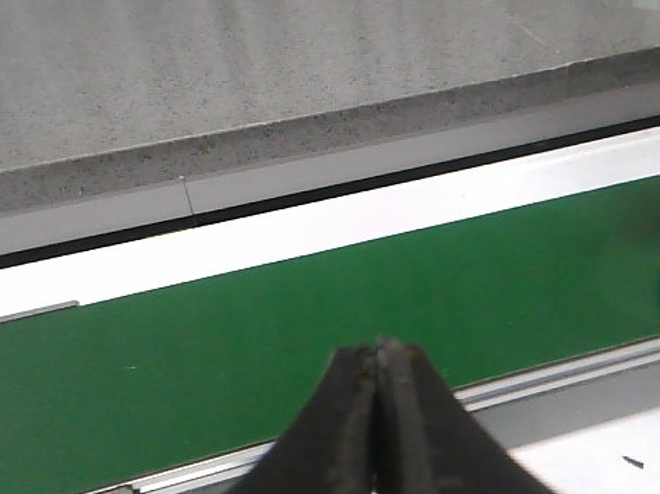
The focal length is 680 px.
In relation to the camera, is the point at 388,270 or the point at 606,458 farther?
the point at 388,270

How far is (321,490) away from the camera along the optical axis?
72 mm

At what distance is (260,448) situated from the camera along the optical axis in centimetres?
37.1

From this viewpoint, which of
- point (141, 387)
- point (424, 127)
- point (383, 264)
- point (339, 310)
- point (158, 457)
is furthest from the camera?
point (424, 127)

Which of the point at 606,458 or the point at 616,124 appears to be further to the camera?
the point at 616,124

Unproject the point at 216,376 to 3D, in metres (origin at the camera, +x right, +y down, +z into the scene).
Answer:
(-0.067, 0.077, 0.414)

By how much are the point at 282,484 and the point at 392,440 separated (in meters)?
0.027

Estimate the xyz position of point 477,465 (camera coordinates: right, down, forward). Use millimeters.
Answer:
(17, 24, 76)

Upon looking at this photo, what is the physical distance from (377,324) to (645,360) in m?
0.163

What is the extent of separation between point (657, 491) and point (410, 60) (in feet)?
1.476

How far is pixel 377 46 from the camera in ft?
2.353

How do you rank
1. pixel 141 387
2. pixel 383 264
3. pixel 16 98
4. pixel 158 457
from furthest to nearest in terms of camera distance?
1. pixel 16 98
2. pixel 383 264
3. pixel 141 387
4. pixel 158 457

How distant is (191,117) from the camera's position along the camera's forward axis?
24.50 inches

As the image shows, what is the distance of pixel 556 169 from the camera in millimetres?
668

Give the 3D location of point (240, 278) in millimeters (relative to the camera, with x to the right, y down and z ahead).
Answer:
(-62, 22, 483)

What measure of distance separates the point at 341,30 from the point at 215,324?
0.437 m

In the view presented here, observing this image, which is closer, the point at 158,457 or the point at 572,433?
the point at 158,457

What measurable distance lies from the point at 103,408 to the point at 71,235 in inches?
10.87

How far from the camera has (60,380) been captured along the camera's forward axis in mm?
425

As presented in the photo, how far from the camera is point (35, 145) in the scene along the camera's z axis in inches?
23.79

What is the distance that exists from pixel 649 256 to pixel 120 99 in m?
0.487

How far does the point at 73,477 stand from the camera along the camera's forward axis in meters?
0.368

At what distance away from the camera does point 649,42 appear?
0.666 metres
